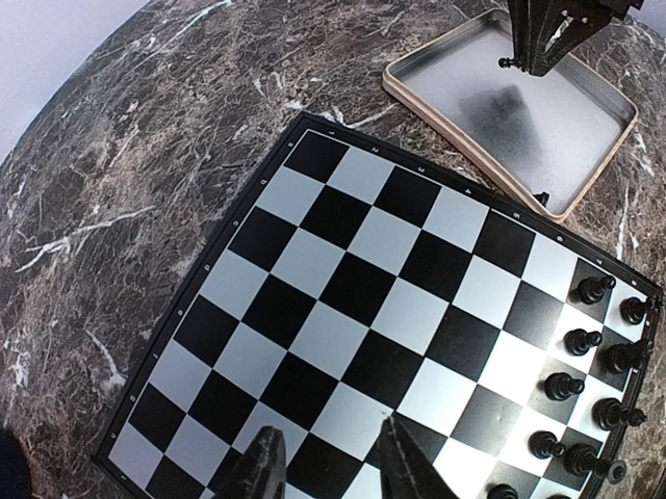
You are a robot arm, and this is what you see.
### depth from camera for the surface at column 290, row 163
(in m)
0.222 metres

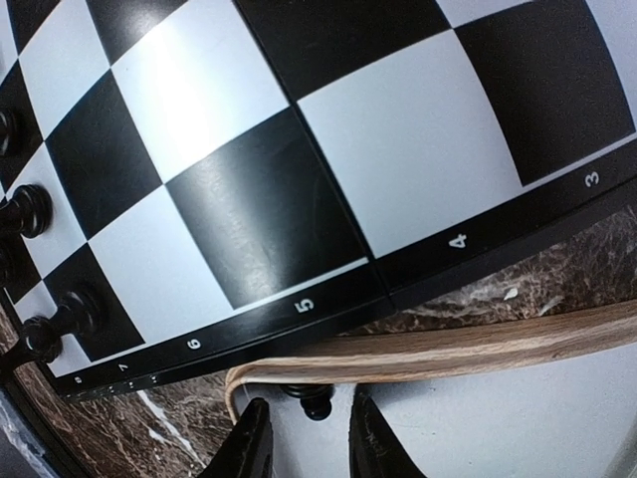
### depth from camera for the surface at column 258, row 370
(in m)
0.083 metres

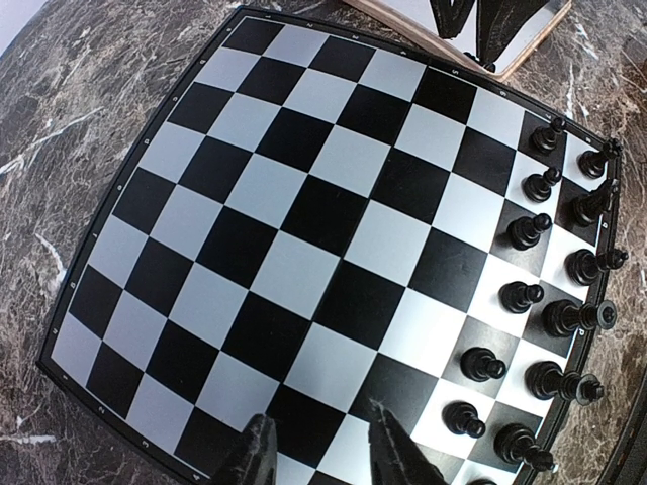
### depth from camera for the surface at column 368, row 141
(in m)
0.171 metres

